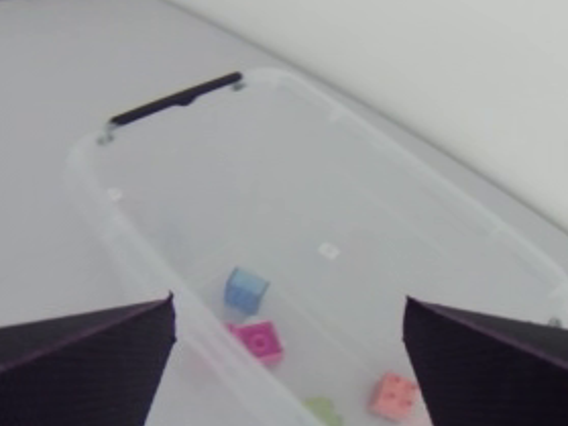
point column 420, row 316 distance from lens = 10.0 cm.
point column 312, row 263 camera depth = 40.4 cm.
distance from camera to point column 110, row 341 = 8.0 cm.
point column 414, row 210 depth value = 31.4 cm.
which farther point column 387, row 100 or point column 534, row 219 = Point column 387, row 100.
sensor-to-point column 514, row 194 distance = 60.2 cm.
